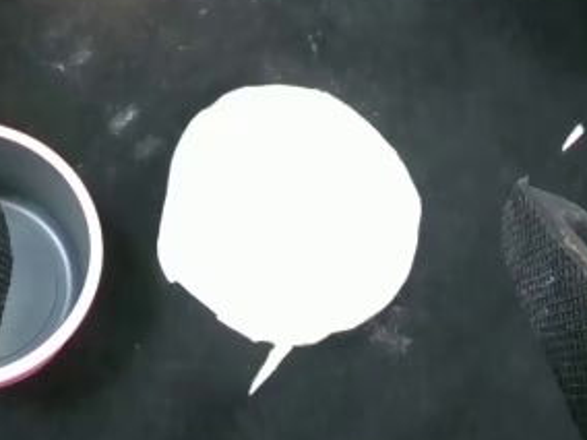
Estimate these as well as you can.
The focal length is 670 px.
* **the round white ridged disc distance to camera:** 26.0 cm
* **the round white ridged disc grasp width:** 10.3 cm
* **estimated depth of the small pink pot:** 26.4 cm
